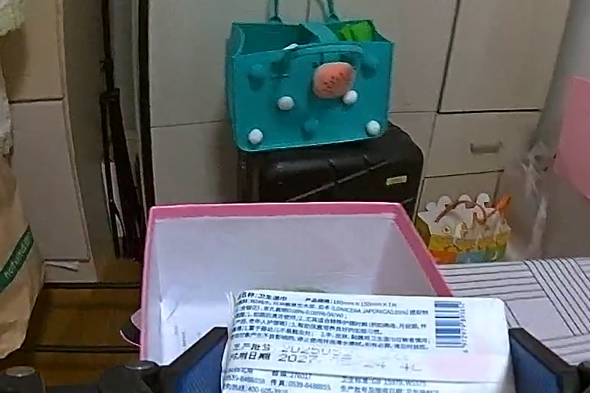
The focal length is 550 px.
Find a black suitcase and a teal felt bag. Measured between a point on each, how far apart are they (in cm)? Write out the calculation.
Black suitcase: pixel (379, 169), depth ≈ 103.1 cm
Teal felt bag: pixel (298, 84), depth ≈ 90.7 cm
Offset across the image ≈ 19.7 cm
Depth offset = 103.1 − 90.7 = 12.4 cm
Straight-line distance = √(offset across the image² + depth offset²) = √(19.7² + 12.4²) = 23.3 cm
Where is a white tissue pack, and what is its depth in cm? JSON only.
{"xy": [408, 377], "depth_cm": 12.7}
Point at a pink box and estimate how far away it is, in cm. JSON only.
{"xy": [205, 251], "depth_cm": 41.6}
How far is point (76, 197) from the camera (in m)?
1.155
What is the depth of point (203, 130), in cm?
108.1
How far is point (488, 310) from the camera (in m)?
0.141
